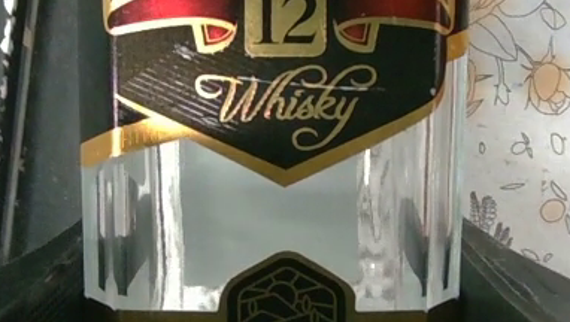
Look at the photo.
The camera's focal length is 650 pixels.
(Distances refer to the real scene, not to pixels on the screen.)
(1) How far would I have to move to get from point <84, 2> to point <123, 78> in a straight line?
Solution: About 0.6 inches, straight-line.
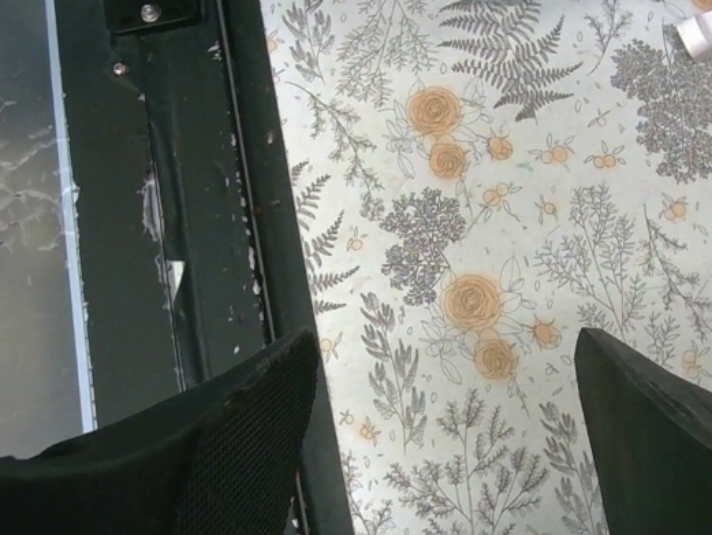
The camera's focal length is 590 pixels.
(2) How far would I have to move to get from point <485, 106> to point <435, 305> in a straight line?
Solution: About 6.1 inches, straight-line.
